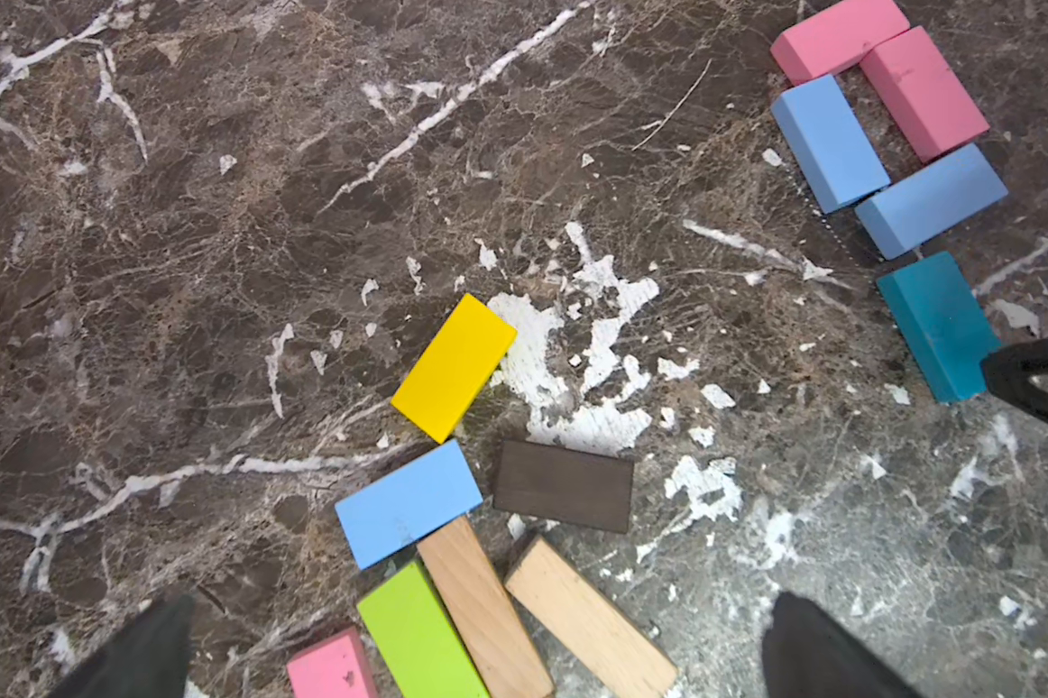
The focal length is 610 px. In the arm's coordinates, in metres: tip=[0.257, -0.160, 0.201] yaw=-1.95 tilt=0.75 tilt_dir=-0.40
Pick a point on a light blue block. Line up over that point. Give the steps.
Light blue block: pixel (427, 493)
Where the gripper would land: (472, 531)
Error right in the image ≈ -0.020 m
Error up in the image ≈ 0.015 m
Image right, in the arm's axes = (cos(yaw), sin(yaw)) = (cos(-1.95), sin(-1.95)) = (-0.370, -0.929)
Image up, in the arm's axes = (-sin(yaw), cos(yaw)) = (0.929, -0.370)
Move = error right * image right + error up * image up = -0.020 * (-0.370, -0.929) + 0.015 * (0.929, -0.370) = (0.021, 0.013) m
New position = tip + move = (0.257, -0.160) + (0.021, 0.013) = (0.278, -0.147) m
Length of the move = sqrt(0.021^2 + 0.013^2) = 0.025 m
Lined up before the move (within 0.02 m)? 0.025 >= 0.02, so no
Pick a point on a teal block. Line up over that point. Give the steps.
Teal block: pixel (938, 313)
Where the gripper would land: (472, 531)
Error right in the image ≈ 0.217 m
Error up in the image ≈ 0.088 m
Image right, in the arm's axes = (cos(yaw), sin(yaw)) = (cos(-1.95), sin(-1.95)) = (-0.370, -0.929)
Image up, in the arm's axes = (-sin(yaw), cos(yaw)) = (0.929, -0.370)
Move = error right * image right + error up * image up = 0.217 * (-0.370, -0.929) + 0.088 * (0.929, -0.370) = (0.001, -0.234) m
New position = tip + move = (0.257, -0.160) + (0.001, -0.234) = (0.258, -0.394) m
Length of the move = sqrt(0.001^2 + (-0.234)^2) = 0.234 m
Lined up before the move (within 0.02 m)? 0.234 >= 0.02, so no
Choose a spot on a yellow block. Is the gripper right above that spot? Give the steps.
Yellow block: pixel (456, 365)
Where the gripper would land: (472, 531)
Error right in the image ≈ -0.006 m
Error up in the image ≈ 0.067 m
Image right, in the arm's axes = (cos(yaw), sin(yaw)) = (cos(-1.95), sin(-1.95)) = (-0.370, -0.929)
Image up, in the arm's axes = (-sin(yaw), cos(yaw)) = (0.929, -0.370)
Move = error right * image right + error up * image up = -0.006 * (-0.370, -0.929) + 0.067 * (0.929, -0.370) = (0.064, -0.019) m
New position = tip + move = (0.257, -0.160) + (0.064, -0.019) = (0.321, -0.179) m
Length of the move = sqrt(0.064^2 + (-0.019)^2) = 0.067 m
Lined up (within 0.02 m)? 0.067 >= 0.02, so no
